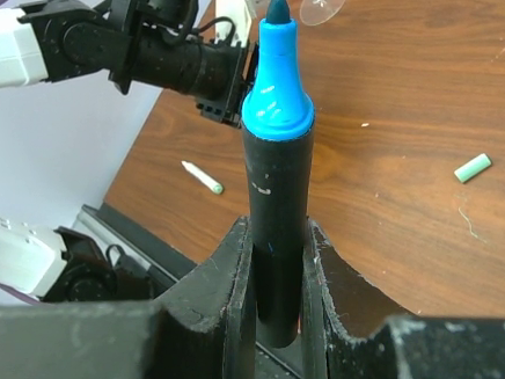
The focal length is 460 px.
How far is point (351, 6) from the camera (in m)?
0.60
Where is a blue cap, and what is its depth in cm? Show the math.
Pixel: (278, 111)
Endpoints: (278, 21), (278, 140)
Size in pixels = 140 − 21 = 119 px
Real size ≈ 2.4 cm
Depth = focal length × real size / size in pixels = 460 × 2.4 / 119 = 9.3 cm
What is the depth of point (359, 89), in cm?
53.0
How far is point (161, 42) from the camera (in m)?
0.44
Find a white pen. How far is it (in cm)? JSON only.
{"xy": [190, 167], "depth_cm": 66.0}
